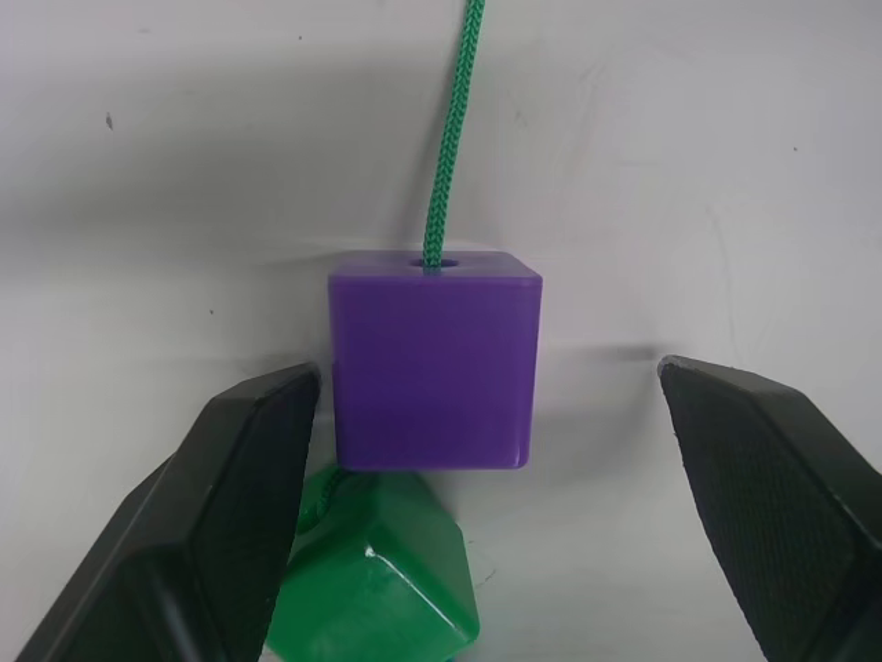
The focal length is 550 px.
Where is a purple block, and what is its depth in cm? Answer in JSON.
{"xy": [433, 348], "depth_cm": 8.0}
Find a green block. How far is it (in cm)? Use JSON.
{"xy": [378, 589], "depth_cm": 8.5}
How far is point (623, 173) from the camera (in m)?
0.105
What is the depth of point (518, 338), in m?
0.081
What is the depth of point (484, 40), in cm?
9.7
